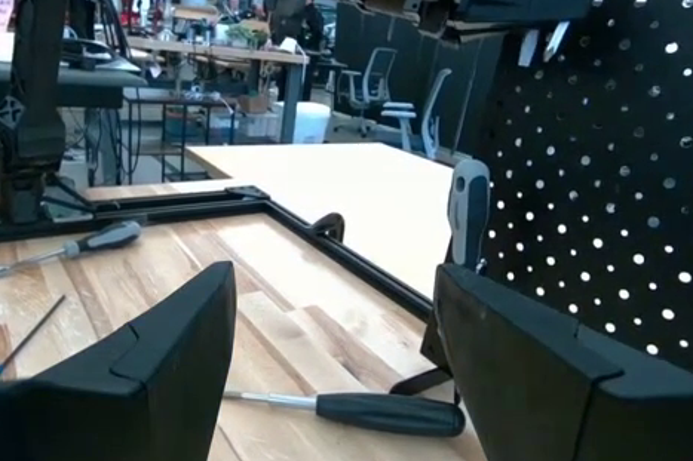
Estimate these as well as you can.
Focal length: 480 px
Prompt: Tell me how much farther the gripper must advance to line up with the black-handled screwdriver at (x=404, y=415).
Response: For the fingertips to be even with the black-handled screwdriver at (x=404, y=415), the arm must advance 20.0 cm.

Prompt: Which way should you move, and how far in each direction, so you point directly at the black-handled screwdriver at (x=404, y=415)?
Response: Relative to where the gripper currently aims, the black-handled screwdriver at (x=404, y=415) lies 7.6 cm right and 23.4 cm down.

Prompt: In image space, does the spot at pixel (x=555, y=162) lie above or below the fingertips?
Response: In the photo, the spot at pixel (x=555, y=162) is above the fingertips.

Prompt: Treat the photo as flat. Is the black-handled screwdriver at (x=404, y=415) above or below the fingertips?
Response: In the photo, the black-handled screwdriver at (x=404, y=415) is below the fingertips.

